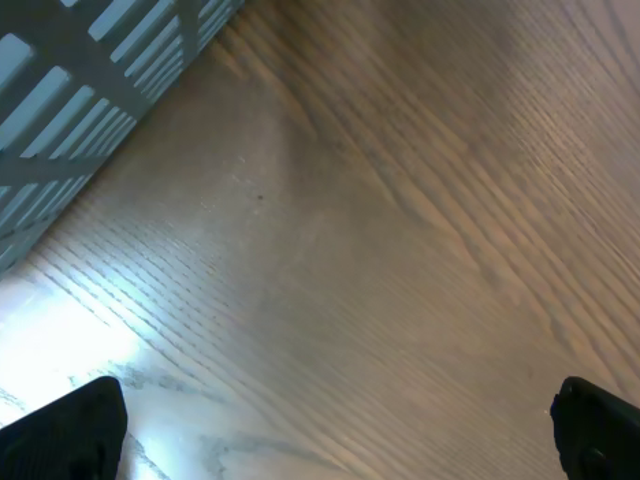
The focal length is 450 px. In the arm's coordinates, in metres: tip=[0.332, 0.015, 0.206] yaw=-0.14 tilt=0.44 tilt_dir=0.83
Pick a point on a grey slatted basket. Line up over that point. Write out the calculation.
Grey slatted basket: pixel (33, 77)
Spot straight below the gripper: (253, 266)
Offset right in the picture ≈ -0.068 m
Offset up in the picture ≈ 0.073 m
Picture right, in the arm's axes = (cos(yaw), sin(yaw)) = (cos(-0.14), sin(-0.14)) = (0.990, -0.140)
Picture up, in the arm's axes = (-sin(yaw), cos(yaw)) = (0.140, 0.990)
Move = offset right · picture right + offset up · picture up = -0.068 · (0.990, -0.140) + 0.073 · (0.140, 0.990) = (-0.057, 0.082) m
Target = tip + move = (0.332, 0.015) + (-0.057, 0.082) = (0.275, 0.097) m
Distance to move = √((-0.057)² + 0.082²) = 0.100 m
Already lined up (within 0.02 m)? 0.100 ≥ 0.02, so no
